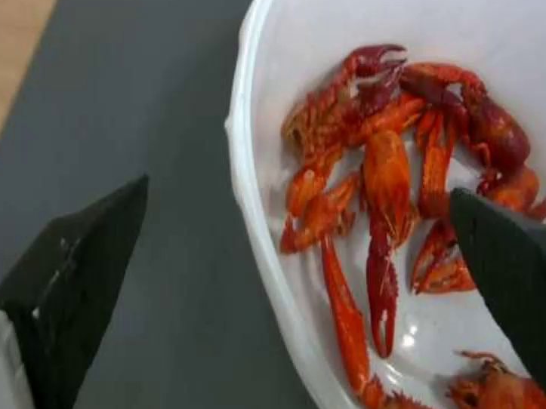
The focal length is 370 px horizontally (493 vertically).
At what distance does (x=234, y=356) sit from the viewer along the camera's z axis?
0.617 ft

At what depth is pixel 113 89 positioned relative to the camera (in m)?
0.231

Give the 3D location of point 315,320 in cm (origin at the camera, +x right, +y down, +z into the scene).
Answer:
(2.2, 4.6, 19.5)

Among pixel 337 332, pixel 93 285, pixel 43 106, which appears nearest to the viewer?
pixel 93 285

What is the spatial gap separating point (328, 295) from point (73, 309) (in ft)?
0.422

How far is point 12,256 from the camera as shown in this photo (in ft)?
0.615

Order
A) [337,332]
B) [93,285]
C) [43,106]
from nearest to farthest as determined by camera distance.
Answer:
1. [93,285]
2. [337,332]
3. [43,106]

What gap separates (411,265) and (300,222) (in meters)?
0.065

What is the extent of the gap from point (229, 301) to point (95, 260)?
0.367 ft

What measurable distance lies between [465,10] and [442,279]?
0.116 m

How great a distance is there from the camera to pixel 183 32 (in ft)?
0.839

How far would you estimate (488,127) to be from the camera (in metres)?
0.213

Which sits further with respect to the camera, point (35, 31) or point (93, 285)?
point (35, 31)

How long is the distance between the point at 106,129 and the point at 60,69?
0.047 metres

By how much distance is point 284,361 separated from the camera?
191 mm

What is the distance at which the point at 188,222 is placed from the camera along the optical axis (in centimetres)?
20.8

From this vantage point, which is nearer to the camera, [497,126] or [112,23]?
[497,126]

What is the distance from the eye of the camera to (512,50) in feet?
0.689

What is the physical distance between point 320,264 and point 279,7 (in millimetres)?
100

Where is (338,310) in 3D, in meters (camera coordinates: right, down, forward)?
(0.032, 0.039, 0.183)

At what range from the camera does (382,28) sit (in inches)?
8.43

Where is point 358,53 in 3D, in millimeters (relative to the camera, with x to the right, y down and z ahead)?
(50, -67, 217)
